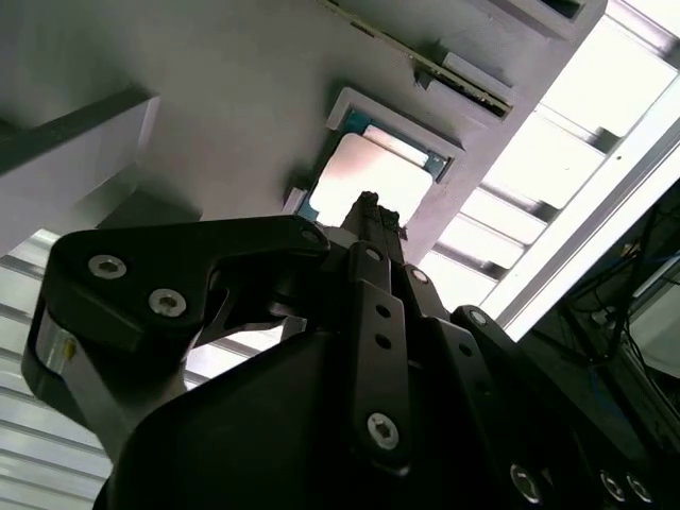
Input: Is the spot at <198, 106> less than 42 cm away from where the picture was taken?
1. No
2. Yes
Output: 2. Yes
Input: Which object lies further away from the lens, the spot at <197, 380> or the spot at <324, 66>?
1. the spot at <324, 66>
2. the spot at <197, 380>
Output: 2. the spot at <197, 380>
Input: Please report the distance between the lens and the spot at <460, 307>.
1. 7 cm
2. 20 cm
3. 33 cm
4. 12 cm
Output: 4. 12 cm
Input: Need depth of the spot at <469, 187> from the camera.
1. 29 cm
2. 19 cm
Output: 2. 19 cm
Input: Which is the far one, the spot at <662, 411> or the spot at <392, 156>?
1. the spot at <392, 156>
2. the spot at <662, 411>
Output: 2. the spot at <662, 411>
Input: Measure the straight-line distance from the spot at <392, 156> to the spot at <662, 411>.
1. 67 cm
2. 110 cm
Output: 2. 110 cm
